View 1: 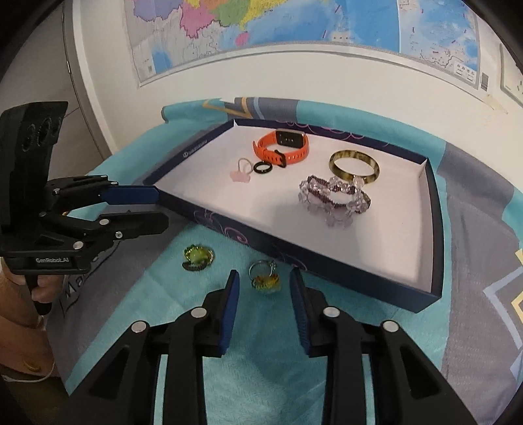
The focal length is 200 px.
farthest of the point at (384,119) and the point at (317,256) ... The point at (384,119)
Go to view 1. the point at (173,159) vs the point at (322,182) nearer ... The point at (322,182)
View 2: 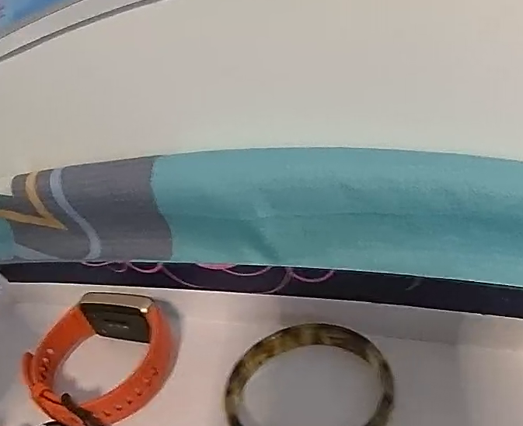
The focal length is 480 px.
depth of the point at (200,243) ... 0.28 meters
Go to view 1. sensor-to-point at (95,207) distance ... 0.24 meters
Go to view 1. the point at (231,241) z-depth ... 0.17 meters
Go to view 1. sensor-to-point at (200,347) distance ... 0.06 meters
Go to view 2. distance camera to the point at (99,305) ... 0.20 meters
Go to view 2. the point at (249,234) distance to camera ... 0.26 meters
